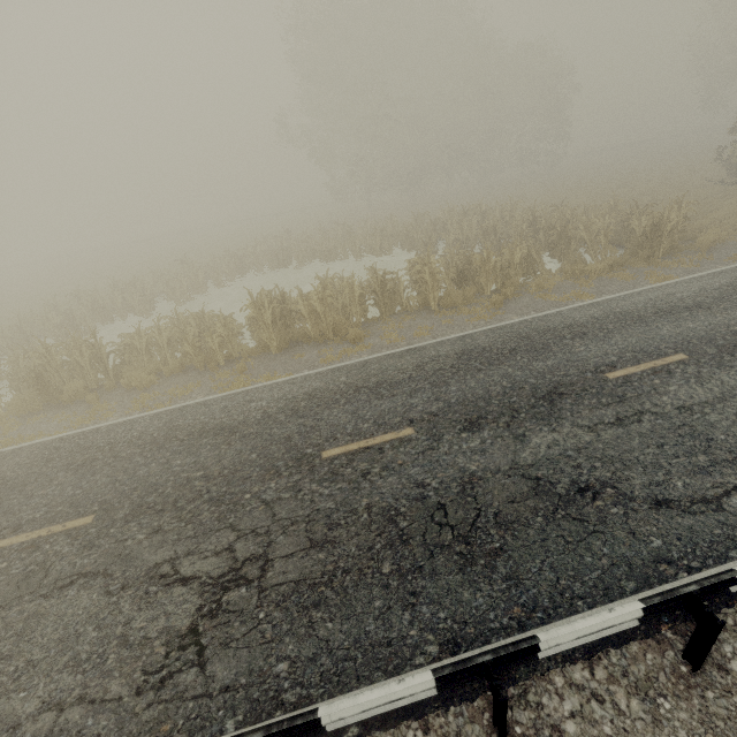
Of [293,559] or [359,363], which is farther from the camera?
[359,363]

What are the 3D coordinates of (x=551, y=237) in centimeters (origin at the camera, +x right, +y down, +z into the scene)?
(746, -534, 1505)

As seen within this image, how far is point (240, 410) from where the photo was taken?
28.9 ft

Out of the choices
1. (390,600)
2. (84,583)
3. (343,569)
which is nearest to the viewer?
(390,600)

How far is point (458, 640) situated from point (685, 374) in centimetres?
655

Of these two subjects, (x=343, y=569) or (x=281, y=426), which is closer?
(x=343, y=569)

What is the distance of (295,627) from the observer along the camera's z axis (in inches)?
172

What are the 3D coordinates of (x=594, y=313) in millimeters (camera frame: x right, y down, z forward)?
(6141, -1484, 10000)

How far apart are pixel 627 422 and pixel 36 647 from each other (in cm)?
911

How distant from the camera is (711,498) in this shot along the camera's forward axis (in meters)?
4.88

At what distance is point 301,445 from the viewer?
7188mm

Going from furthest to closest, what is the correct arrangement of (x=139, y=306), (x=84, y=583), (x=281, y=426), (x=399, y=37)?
(x=399, y=37), (x=139, y=306), (x=281, y=426), (x=84, y=583)

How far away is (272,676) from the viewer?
4.00 m

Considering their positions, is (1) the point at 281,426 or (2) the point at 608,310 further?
(2) the point at 608,310

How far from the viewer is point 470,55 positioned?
34031 millimetres

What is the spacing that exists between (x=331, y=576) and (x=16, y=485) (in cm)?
744

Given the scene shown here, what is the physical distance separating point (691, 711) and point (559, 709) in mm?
1149

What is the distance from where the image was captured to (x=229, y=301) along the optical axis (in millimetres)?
21406

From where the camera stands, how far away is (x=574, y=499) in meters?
5.19
